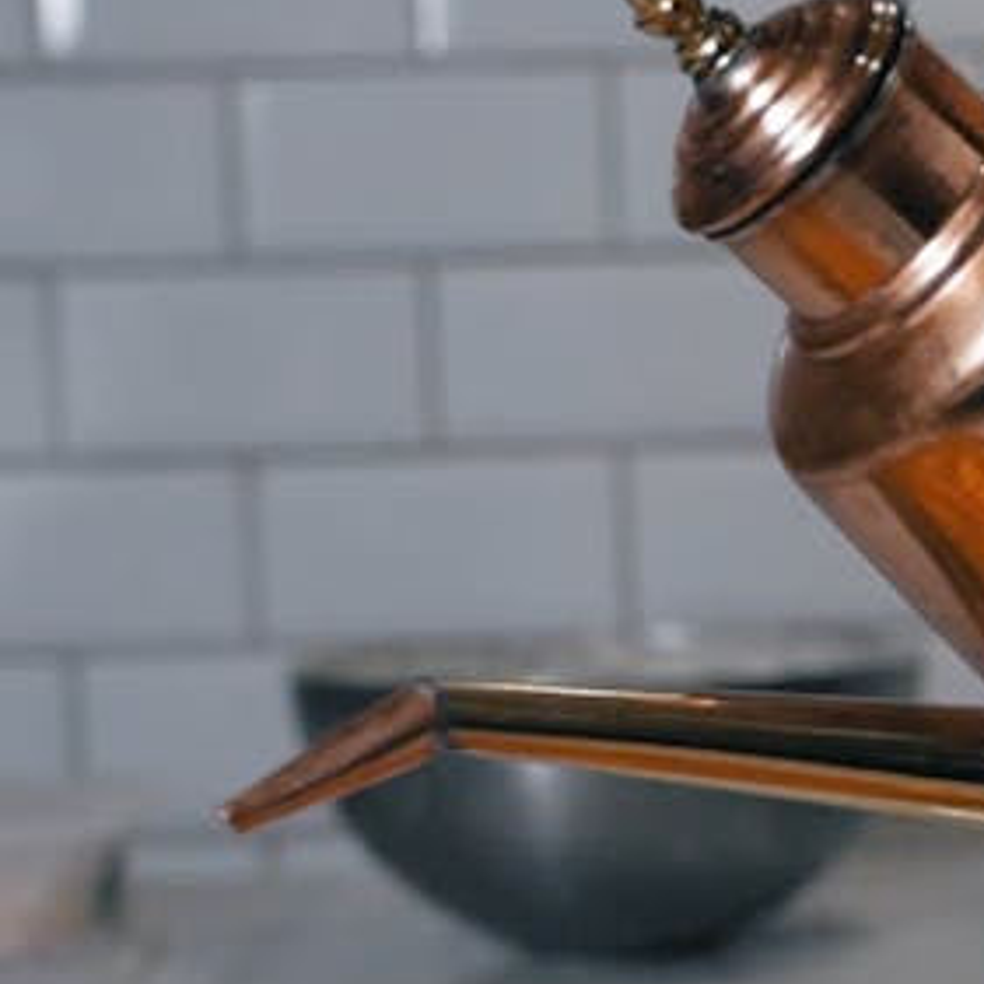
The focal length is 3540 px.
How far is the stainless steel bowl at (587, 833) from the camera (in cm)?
159.3
